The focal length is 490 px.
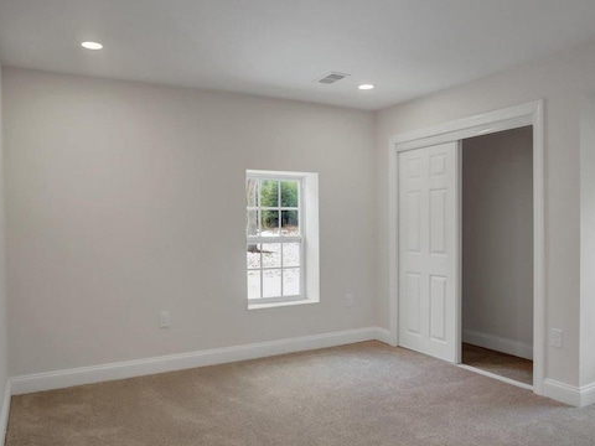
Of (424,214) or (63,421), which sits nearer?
(63,421)

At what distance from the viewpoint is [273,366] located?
4316 mm

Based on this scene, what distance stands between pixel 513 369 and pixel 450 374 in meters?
0.68

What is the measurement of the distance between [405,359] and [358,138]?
229 cm

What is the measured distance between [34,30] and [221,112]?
1722mm

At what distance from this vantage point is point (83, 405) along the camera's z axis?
11.1 ft

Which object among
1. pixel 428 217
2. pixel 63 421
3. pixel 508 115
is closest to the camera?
pixel 63 421

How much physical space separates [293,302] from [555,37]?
3.12 meters

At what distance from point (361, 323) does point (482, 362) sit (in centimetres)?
126

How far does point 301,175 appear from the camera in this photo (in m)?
5.00

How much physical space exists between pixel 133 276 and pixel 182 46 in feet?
6.18

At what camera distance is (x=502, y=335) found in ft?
16.4

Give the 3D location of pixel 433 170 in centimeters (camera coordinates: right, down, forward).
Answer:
(125, -48, 458)

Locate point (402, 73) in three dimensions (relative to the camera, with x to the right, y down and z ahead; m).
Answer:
(0.83, -1.19, 3.97)

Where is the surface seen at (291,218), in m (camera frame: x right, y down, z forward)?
(-0.06, -0.04, 5.10)

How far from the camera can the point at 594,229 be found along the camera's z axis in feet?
11.3

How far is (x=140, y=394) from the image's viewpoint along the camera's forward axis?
3.60 m

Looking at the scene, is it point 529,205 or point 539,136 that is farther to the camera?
point 529,205

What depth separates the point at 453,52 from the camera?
351 centimetres

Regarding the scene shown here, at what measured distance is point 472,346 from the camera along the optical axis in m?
5.23

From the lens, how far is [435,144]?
455 cm

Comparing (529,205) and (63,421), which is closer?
(63,421)

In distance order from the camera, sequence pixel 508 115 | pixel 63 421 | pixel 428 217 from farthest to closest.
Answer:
pixel 428 217 > pixel 508 115 > pixel 63 421
